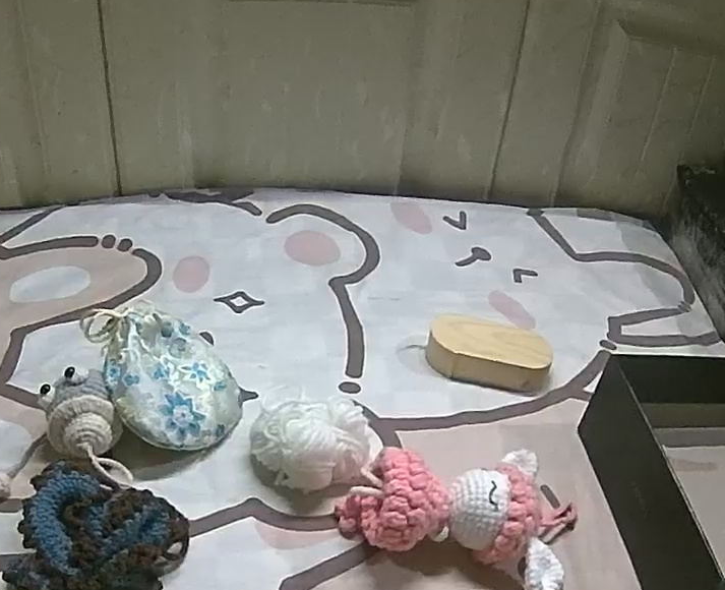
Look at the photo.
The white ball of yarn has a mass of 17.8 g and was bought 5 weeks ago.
**Question:** Camera-to-empty black box near x=620, y=407 range?
**Answer:** Approximately 45.9 cm.

**Question:** camera to the pink crochet doll near x=458, y=514 distance pls
**Answer:** Approximately 39.9 cm.

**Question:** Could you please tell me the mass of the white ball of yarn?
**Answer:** 17.8 g

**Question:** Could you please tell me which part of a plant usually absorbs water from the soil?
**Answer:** The roots usually absorb water from the soil.

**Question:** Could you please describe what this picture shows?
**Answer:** Crocheted items, a white ball of yarn, a floral drawstring pouch, a pale wooden block and an open black box are laid out on a cartoon-print cloth.

**Question:** Please verify whether the lens is less than 90 cm from pixel x=670, y=516. Answer yes or no.
**Answer:** Yes.

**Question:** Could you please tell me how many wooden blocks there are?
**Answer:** There is one wooden block.

**Question:** More than 70 cm between the camera and the floral pouch near x=173, y=387? Answer yes or no.
**Answer:** No.

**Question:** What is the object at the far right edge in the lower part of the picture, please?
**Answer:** It is an open black box.

